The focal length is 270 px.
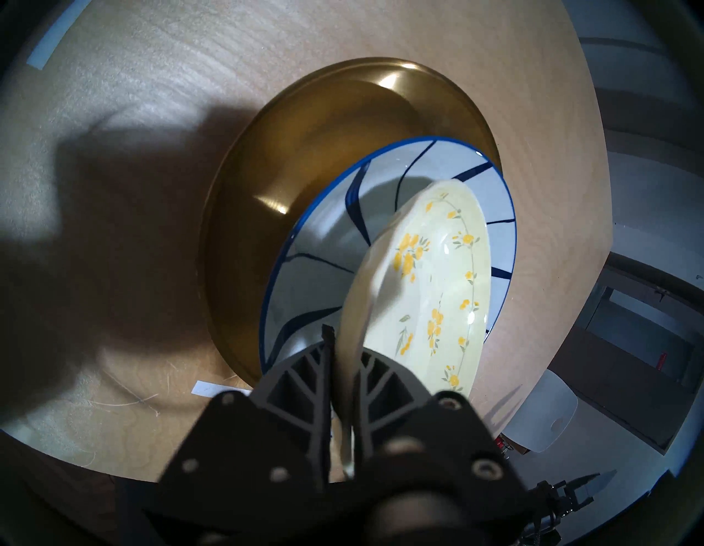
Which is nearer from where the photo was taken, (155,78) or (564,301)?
(155,78)

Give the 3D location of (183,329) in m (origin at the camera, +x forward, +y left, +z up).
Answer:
(0.138, 0.088, -0.032)

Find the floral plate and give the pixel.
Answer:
(438,285)

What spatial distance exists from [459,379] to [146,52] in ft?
0.896

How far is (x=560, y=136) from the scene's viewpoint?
0.253m

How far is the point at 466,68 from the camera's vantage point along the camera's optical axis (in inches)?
6.47

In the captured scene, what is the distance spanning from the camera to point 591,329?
405.1 centimetres

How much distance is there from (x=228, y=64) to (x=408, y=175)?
0.345 ft

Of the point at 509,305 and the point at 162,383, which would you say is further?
the point at 509,305

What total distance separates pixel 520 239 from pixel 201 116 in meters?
0.308

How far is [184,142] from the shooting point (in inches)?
4.26

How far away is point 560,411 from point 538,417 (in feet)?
0.399

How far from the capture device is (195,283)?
133 mm

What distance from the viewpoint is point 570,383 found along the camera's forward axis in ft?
9.374

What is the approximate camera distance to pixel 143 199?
0.108m

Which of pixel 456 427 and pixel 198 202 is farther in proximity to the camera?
pixel 198 202

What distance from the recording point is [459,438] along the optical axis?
58 millimetres

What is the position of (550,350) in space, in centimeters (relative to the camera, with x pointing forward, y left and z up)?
(51.9, -44.3, -17.2)
